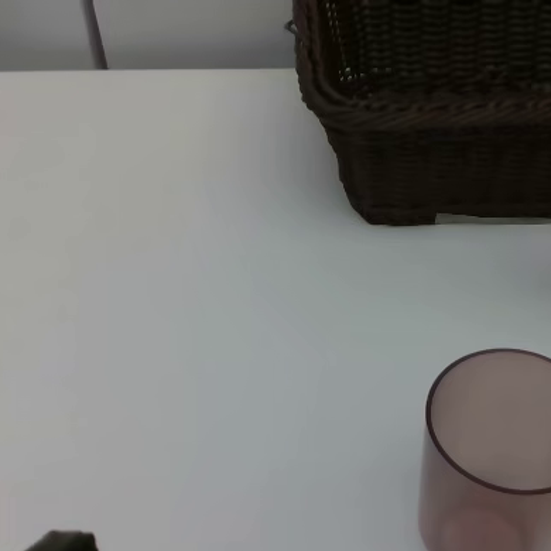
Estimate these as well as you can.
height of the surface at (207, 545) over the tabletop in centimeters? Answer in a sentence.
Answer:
Its height is 0 centimeters.
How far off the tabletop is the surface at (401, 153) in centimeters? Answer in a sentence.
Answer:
Its height is 7 centimeters.
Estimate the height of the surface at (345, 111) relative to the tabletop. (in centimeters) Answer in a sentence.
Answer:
It's 10 centimeters up.
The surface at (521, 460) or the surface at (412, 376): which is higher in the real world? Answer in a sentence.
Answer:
The surface at (521, 460) is higher.
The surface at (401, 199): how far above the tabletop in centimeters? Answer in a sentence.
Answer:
It's 3 centimeters up.
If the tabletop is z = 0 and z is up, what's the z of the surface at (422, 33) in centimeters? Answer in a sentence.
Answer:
It's 5 centimeters up.
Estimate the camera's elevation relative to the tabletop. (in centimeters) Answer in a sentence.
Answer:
The camera is at 36 centimeters.
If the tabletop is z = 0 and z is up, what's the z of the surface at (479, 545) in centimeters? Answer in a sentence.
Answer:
It's 4 centimeters up.
